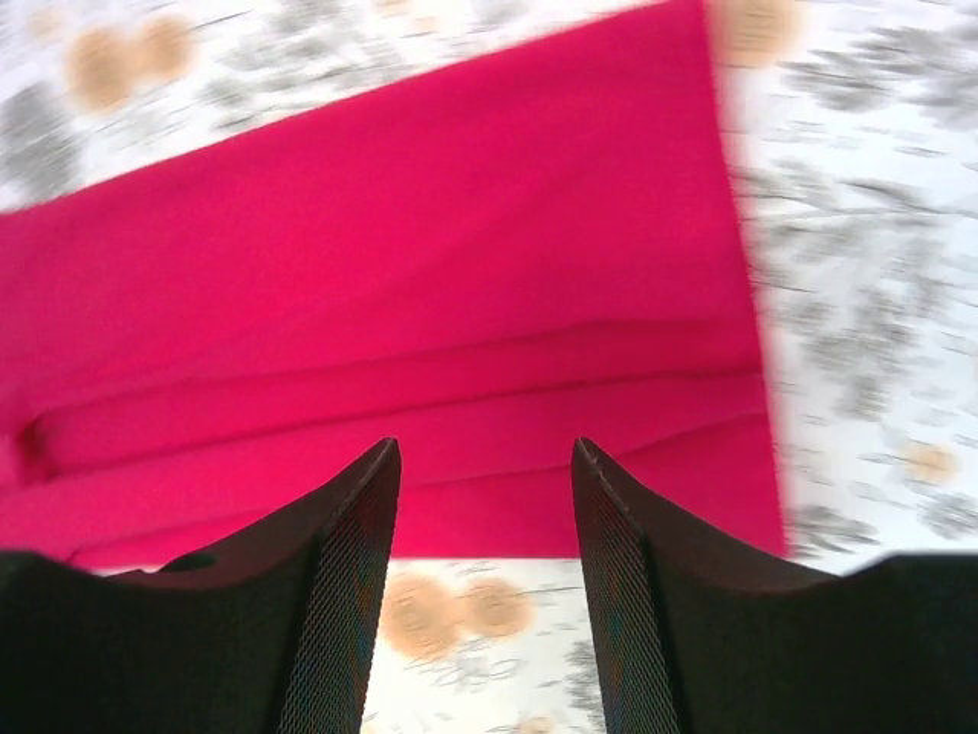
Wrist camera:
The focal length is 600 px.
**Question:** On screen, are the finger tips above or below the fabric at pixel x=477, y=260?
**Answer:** below

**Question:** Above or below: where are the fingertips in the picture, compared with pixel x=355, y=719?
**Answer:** above

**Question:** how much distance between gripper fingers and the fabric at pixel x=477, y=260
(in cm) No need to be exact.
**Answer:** 12

